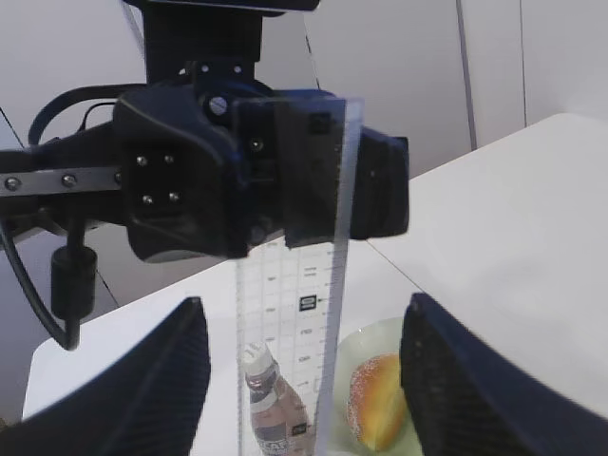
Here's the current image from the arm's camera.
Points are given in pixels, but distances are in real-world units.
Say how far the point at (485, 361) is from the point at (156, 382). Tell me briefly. Estimated: 5.9 centimetres.
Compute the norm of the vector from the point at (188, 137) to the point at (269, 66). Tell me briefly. About 111.5 centimetres.
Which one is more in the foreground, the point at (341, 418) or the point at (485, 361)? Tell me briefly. Should be the point at (485, 361).
